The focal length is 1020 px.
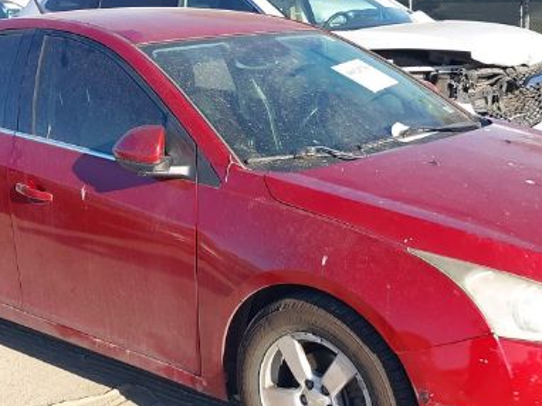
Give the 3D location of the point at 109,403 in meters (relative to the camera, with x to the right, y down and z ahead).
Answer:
(-0.72, 0.90, 4.48)

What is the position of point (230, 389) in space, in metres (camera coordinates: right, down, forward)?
(-0.16, 0.72, 3.90)

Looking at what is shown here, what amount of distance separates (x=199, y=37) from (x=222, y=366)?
1527mm

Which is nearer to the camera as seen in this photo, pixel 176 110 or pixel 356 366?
pixel 356 366

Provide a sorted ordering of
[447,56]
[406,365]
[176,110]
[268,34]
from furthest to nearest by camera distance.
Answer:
[447,56], [268,34], [176,110], [406,365]

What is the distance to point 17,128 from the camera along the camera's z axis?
4.60 metres

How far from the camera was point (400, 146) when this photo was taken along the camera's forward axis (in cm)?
417

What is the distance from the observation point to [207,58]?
4.38 metres

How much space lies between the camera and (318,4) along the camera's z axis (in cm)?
928

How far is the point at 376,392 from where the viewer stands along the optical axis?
334 cm

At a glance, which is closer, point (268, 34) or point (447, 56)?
point (268, 34)

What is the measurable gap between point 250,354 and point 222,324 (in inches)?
6.5

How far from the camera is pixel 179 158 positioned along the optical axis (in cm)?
391

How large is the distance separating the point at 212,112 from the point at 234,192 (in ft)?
1.50

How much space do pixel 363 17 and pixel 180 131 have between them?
18.2 feet

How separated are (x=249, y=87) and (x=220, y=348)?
3.78 feet

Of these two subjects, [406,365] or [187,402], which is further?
[187,402]

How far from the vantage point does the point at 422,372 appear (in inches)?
127

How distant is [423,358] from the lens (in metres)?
3.22

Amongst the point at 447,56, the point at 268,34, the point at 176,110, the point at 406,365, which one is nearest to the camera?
the point at 406,365

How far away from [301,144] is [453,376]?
4.10ft

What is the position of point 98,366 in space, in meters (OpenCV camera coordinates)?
(-0.85, 0.80, 4.92)

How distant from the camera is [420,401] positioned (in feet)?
10.7
